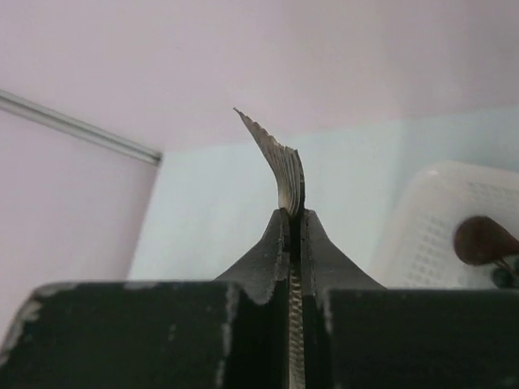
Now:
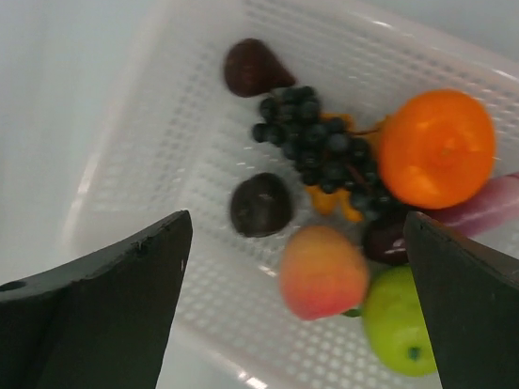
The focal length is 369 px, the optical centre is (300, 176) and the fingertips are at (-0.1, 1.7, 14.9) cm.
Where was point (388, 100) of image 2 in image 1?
out of view
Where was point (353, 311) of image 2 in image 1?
out of view
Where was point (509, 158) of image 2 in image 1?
out of view
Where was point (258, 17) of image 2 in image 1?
[483, 201]
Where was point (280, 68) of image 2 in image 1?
[509, 239]
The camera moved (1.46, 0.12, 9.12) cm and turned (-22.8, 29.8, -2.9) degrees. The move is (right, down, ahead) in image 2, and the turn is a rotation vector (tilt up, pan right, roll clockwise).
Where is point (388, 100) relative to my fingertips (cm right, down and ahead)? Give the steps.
Same point in image 1: out of view, so can't triangulate
Depth ≈ 31.9 cm
Right of the camera = (x - centre x) · depth / focal length = (388 - 300) · 31.9 / 369 = 7.6 cm
Down from the camera = (y - centre y) · depth / focal length = (100 - 176) · 31.9 / 369 = -6.6 cm
Offset = (right, down, depth) - fingertips = (7.6, -6.6, 31.9) - (-0.1, 1.7, 14.9) = (7.7, -8.3, 17.0) cm
If I closed now, would that point be between the fingertips? no
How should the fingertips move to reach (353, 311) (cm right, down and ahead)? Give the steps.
Same point in image 1: out of view, so can't triangulate
Depth ≈ 29.9 cm
Right of the camera = (x - centre x) · depth / focal length = (353 - 300) · 29.9 / 369 = 4.3 cm
Down from the camera = (y - centre y) · depth / focal length = (311 - 176) · 29.9 / 369 = 10.9 cm
Offset = (right, down, depth) - fingertips = (4.3, 10.9, 29.9) - (-0.1, 1.7, 14.9) = (4.4, 9.2, 15.0) cm
If I closed now, would that point be between the fingertips? no
